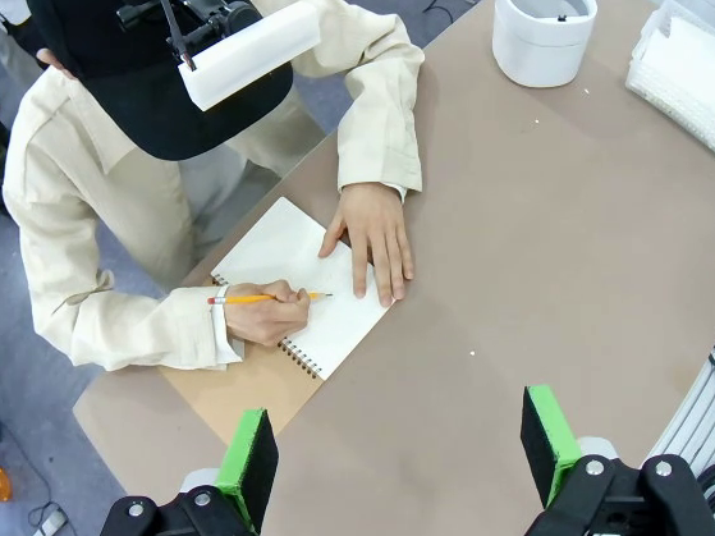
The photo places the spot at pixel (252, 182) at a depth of 73.7 cm.
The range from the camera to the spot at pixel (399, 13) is 185.4 cm.
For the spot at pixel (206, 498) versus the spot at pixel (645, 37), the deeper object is the spot at pixel (645, 37).
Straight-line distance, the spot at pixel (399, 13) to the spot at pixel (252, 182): 154.1 cm.
